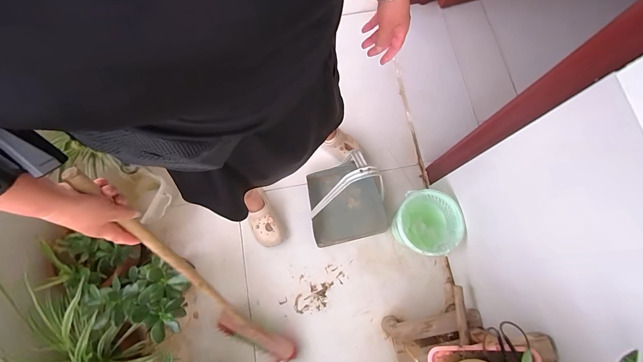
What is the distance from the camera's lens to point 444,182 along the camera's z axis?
1134mm

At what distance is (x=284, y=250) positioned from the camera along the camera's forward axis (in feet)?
3.853

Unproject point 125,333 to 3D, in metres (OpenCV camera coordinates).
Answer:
(-0.660, 0.513, 0.992)

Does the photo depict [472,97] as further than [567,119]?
Yes

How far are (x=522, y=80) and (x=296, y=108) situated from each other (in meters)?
1.408

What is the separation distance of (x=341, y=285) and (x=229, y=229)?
0.497 metres

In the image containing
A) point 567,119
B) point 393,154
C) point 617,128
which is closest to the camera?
point 617,128

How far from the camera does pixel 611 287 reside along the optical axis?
58.3cm

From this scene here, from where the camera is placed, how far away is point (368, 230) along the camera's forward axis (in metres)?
1.178

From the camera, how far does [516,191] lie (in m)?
0.808

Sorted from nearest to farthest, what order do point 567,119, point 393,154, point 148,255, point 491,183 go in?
point 567,119
point 491,183
point 148,255
point 393,154

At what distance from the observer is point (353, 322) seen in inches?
45.23

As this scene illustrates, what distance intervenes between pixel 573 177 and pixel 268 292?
1003mm

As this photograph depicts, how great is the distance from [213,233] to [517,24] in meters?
1.804

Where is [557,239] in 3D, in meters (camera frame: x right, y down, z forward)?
(0.561, 0.139, 0.700)

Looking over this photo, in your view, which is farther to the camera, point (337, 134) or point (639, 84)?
point (337, 134)

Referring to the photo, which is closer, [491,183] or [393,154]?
[491,183]

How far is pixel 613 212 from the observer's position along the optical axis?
0.548m

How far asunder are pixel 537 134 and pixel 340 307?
87.0 centimetres

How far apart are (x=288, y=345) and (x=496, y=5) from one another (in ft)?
6.246

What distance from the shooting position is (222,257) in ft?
3.773

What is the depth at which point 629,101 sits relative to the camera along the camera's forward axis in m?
0.462

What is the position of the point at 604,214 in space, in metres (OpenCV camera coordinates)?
(0.548, 0.065, 0.571)
